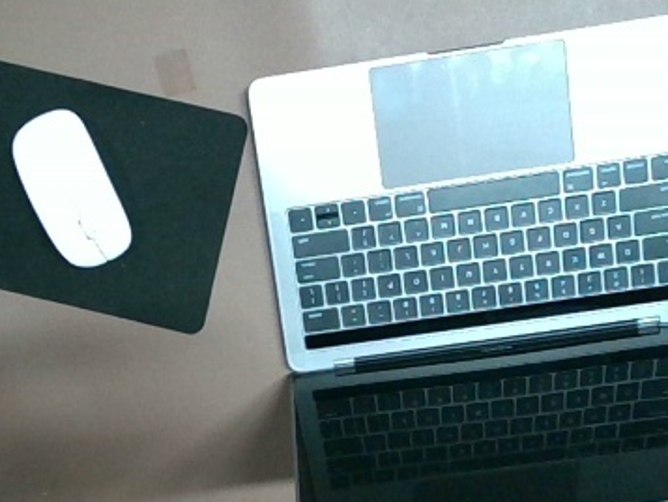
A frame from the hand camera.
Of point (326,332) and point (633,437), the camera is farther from point (326,332).
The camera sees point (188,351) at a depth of 52.6 centimeters.
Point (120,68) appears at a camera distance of 50.4 centimeters.
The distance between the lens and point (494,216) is 52.7 centimeters.
